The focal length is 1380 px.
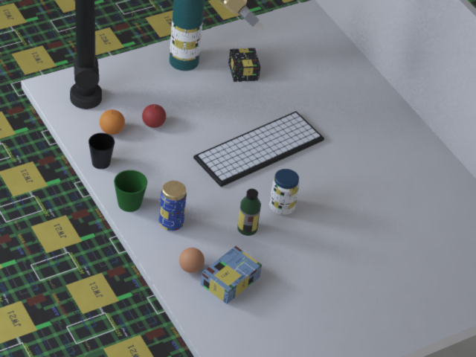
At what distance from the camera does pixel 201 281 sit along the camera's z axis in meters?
3.445

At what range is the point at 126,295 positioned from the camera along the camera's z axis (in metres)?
4.618

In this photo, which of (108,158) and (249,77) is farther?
(249,77)

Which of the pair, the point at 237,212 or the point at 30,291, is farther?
the point at 30,291

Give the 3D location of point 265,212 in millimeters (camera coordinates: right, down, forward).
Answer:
(72, 90, 3656)

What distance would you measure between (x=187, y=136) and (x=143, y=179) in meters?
0.287

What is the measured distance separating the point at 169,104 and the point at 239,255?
25.04 inches

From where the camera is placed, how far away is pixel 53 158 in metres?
5.043

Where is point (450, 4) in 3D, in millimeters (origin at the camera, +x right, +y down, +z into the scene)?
(569, -465, 3685)

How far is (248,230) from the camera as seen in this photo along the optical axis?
3.577m

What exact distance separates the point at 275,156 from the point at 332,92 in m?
0.346

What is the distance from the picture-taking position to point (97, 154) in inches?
144.14

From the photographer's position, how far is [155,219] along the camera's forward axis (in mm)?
3602

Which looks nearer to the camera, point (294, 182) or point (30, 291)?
point (294, 182)

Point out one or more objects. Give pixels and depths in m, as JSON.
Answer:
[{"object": "bottle", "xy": [249, 213], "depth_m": 3.531}, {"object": "jar", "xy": [284, 191], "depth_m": 3.585}]

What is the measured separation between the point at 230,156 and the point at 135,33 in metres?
1.937

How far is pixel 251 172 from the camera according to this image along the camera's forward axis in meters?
3.751

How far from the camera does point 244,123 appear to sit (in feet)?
12.776
